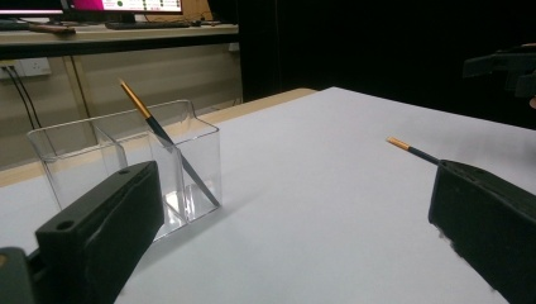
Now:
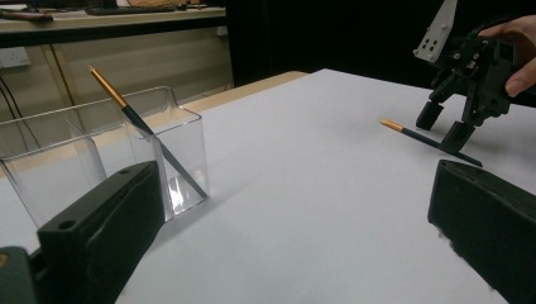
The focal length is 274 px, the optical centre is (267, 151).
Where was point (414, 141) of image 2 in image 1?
[419, 159]
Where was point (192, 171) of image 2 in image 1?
[207, 180]
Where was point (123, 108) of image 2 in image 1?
[147, 118]
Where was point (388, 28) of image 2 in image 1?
[396, 49]
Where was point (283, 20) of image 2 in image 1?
[294, 39]
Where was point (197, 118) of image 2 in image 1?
[215, 130]
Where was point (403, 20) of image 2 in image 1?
[411, 42]
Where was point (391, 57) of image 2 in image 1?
[398, 77]
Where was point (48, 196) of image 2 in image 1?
[78, 197]
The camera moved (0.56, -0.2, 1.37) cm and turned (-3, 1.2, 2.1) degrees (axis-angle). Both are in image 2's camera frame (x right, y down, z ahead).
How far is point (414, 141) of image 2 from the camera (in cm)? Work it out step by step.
Match in image 1: (419, 159)
Lens distortion: small
With the camera's turn undone = (419, 159) rotated by (3, -1.2, -2.1) degrees = (412, 139)
Shift in x = 412 - 414 = -2 px, too small to triangulate
Depth ~ 38.0 cm
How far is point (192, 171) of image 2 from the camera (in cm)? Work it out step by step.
Match in image 1: (207, 180)
Lens distortion: small
With the camera's turn undone = (207, 180) rotated by (3, -1.2, -2.1) degrees = (202, 168)
Shift in x = 202 - 192 = 10 px
Pixels from centre = 202 - 267 = -65 px
Depth = (focal length * move right - pixels from centre * move ahead) / shift = (274 * 0.56 - (-65) * 1.37) / 10 = (153.44 - (-89.05)) / 10 = 242.49 / 10 = 24.2 cm
